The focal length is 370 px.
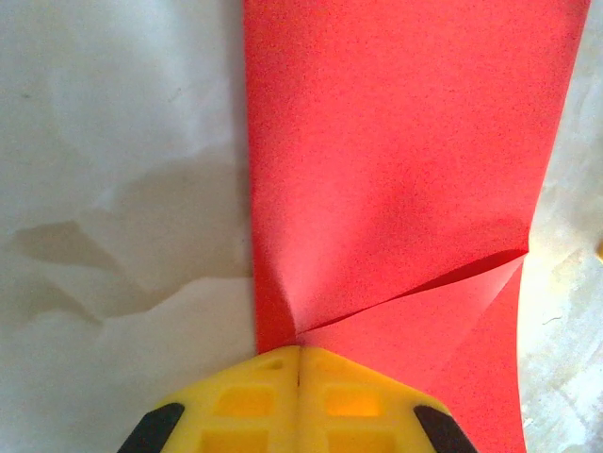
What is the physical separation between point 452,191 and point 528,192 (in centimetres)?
3.4

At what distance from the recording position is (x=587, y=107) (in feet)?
0.370

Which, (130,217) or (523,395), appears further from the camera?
(523,395)

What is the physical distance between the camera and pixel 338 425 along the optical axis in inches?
2.29

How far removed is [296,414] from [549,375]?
177 millimetres

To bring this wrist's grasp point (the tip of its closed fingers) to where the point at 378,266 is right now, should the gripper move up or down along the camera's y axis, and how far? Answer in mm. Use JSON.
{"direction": "up", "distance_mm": 25}

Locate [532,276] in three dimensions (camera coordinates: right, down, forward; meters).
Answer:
(0.087, 0.017, 0.135)

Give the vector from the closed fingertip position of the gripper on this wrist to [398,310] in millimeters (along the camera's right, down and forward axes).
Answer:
(28, -11, 11)

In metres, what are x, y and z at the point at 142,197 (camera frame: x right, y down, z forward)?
(-0.026, -0.005, 0.063)

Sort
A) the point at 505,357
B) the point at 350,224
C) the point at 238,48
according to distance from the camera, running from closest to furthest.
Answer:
1. the point at 238,48
2. the point at 350,224
3. the point at 505,357

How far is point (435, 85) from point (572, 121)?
60 millimetres

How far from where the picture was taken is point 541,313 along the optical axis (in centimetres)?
15.0

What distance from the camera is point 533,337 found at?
0.509 ft

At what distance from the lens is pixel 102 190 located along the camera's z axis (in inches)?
2.33

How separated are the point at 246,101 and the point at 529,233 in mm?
106

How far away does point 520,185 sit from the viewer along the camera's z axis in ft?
0.364

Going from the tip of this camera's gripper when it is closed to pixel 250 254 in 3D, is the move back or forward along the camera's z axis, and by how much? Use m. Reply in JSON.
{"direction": "back", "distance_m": 0.017}

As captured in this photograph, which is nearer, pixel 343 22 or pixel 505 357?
pixel 343 22

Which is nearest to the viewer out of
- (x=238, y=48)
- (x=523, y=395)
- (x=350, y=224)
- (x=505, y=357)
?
(x=238, y=48)

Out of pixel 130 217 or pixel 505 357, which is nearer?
pixel 130 217

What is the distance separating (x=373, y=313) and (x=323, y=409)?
4.1 centimetres

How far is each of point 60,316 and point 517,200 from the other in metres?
0.122

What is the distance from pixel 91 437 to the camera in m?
0.075

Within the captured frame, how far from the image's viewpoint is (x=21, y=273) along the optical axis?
0.058 meters

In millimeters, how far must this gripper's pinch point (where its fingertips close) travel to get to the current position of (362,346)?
20

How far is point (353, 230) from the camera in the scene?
86 mm

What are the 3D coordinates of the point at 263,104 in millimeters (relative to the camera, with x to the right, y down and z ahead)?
(-6, -22, 66)
